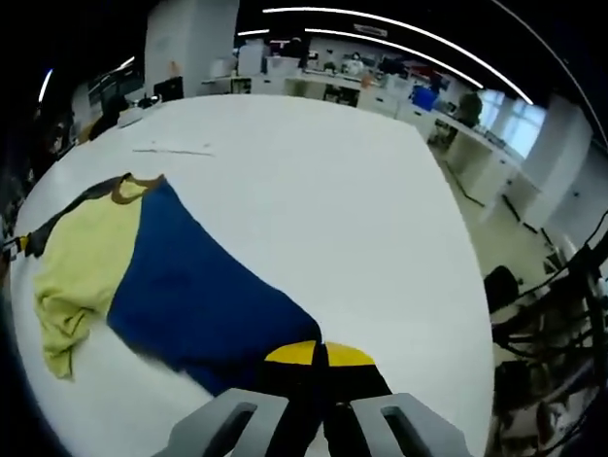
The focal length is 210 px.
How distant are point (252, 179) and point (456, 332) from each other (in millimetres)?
316

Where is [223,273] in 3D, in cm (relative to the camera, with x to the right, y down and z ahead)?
(-7.0, 3.8, 16.8)

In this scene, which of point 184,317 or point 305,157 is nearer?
point 184,317

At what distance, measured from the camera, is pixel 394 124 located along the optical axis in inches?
25.58

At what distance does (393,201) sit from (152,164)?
440mm

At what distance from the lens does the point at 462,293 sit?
180mm

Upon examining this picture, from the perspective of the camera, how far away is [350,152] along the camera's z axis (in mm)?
386

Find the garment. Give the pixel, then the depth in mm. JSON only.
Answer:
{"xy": [178, 288], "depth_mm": 149}

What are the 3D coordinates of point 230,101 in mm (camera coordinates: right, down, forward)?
(-299, -516, 681)

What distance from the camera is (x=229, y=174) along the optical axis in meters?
0.289

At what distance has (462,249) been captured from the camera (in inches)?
9.08

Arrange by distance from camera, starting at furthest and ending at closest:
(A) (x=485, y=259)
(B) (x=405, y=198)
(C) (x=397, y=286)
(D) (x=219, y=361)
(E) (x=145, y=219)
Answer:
1. (A) (x=485, y=259)
2. (B) (x=405, y=198)
3. (E) (x=145, y=219)
4. (C) (x=397, y=286)
5. (D) (x=219, y=361)

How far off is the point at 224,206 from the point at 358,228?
0.163 m

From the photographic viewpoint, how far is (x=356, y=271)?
7.51 inches

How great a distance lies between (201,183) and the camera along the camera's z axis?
0.270 metres

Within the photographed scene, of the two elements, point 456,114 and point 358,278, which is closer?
point 358,278

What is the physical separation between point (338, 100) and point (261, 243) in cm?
452.3

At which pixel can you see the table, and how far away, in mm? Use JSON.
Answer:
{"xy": [363, 220], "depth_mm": 245}

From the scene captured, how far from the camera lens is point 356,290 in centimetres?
17.6
